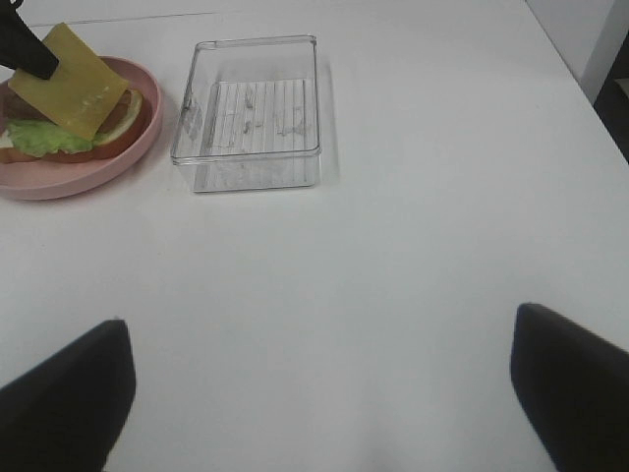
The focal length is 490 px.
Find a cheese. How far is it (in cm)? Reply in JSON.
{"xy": [84, 88], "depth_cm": 47.4}
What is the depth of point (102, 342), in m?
0.104
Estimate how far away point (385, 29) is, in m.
0.620
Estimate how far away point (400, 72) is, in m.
0.562
